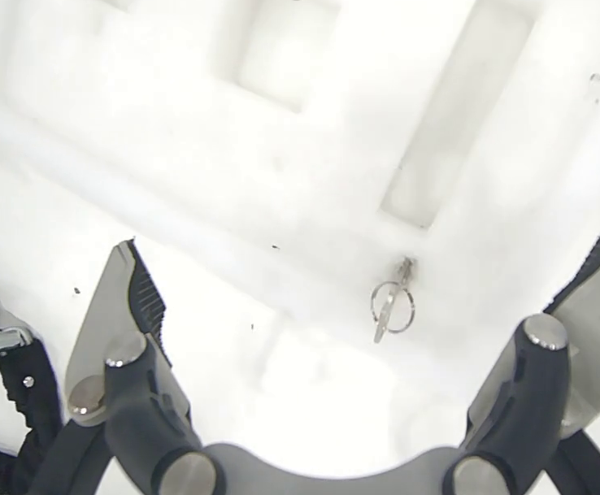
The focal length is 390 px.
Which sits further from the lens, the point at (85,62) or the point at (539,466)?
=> the point at (85,62)
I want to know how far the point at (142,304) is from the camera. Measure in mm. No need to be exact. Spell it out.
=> one hundred eleven millimetres
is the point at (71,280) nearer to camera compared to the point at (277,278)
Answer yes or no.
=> no
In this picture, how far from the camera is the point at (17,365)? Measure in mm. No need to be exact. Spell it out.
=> three hundred three millimetres
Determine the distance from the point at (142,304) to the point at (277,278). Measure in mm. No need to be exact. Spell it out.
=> eighty-one millimetres
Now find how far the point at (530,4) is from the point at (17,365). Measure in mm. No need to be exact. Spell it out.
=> three hundred seventy-nine millimetres
